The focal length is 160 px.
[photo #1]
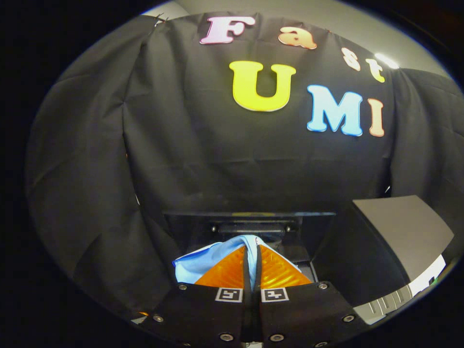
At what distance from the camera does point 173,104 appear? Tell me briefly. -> About 58.5 cm.
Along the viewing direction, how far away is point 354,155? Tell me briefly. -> Depth: 73.0 cm.
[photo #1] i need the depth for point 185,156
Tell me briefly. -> Estimated at 68.6 cm.
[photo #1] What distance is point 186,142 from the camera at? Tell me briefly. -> 66.8 cm.
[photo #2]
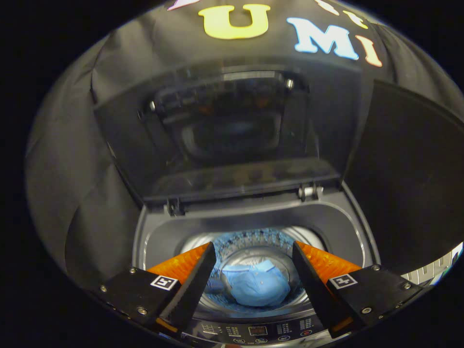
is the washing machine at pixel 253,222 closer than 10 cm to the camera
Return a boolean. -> false
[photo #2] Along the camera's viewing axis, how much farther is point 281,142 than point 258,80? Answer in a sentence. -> It's 5.5 cm farther away.
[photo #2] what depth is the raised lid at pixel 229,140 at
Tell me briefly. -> 20.0 cm or so.
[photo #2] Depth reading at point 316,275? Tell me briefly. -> 7.1 cm from the camera.
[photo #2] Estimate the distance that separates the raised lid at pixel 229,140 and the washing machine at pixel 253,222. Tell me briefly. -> About 14.2 cm, straight-line.
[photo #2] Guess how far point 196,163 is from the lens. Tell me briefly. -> 22.5 cm.
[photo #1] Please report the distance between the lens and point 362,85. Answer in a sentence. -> Its depth is about 55.9 cm.
